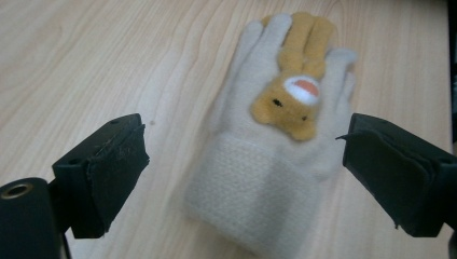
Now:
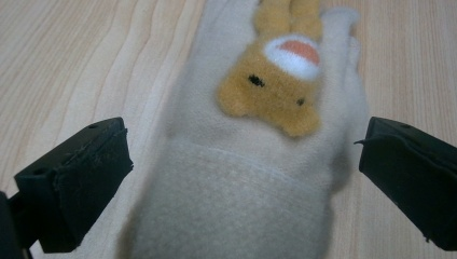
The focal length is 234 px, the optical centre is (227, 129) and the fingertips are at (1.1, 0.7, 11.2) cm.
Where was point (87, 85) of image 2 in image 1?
[151, 91]
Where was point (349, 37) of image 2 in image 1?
[346, 73]
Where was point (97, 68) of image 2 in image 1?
[159, 79]
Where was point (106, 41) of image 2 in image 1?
[165, 59]
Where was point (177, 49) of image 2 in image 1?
[217, 69]
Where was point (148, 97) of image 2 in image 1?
[195, 103]
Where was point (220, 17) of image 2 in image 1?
[253, 52]
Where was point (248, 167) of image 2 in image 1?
[268, 155]
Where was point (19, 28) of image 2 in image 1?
[105, 44]
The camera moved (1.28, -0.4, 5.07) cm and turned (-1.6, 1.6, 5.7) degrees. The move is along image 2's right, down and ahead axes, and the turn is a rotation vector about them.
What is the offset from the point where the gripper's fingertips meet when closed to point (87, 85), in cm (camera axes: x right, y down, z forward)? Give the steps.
Match in image 1: (151, 91)
Lens distortion: small
With the camera's turn undone = (151, 91) rotated by (1.6, -1.6, -5.7) degrees = (140, 92)
Disparity in x = 140 − 87 = 53 px
Pixels from centre = 140 − 227 = -87 px
Depth = (focal length × move right − pixels from centre × move ahead) ÷ disparity = (234 × 1.28 − (-87) × 5.07) ÷ 53 = (299.52 − (-441.09)) ÷ 53 = 740.61 ÷ 53 = 14.0 cm
Right of the camera = (x − centre x) × depth ÷ focal length = (87 − 227) × 14.0 ÷ 234 = -8.4 cm
Down from the camera = (y − centre y) × depth ÷ focal length = (85 − 129) × 14.0 ÷ 234 = -2.6 cm
Offset = (right, down, depth) − fingertips = (-8.4, -2.6, 14.0) − (1.1, 0.7, 11.2) = (-9.5, -3.3, 2.8) cm
Is that point where the fingertips would close? no
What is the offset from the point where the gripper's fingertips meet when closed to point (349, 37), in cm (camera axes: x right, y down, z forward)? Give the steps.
Match in image 1: (346, 73)
Lens distortion: small
With the camera's turn undone = (346, 73) rotated by (1.6, -1.6, -5.7) degrees = (332, 56)
Disparity in y = 56 − 37 = 19 px
Pixels from centre = 56 − 129 = -73 px
Depth = (focal length × move down − pixels from centre × move ahead) ÷ disparity = (234 × (-0.4) − (-73) × 5.07) ÷ 19 = (-93.6 − (-370.11)) ÷ 19 = 276.51 ÷ 19 = 14.6 cm
Right of the camera = (x − centre x) × depth ÷ focal length = (349 − 227) × 14.6 ÷ 234 = 7.6 cm
Down from the camera = (y − centre y) × depth ÷ focal length = (37 − 129) × 14.6 ÷ 234 = -5.7 cm
Offset = (right, down, depth) − fingertips = (7.6, -5.7, 14.6) − (1.1, 0.7, 11.2) = (6.5, -6.4, 3.4) cm
Is that point where the fingertips would close? no
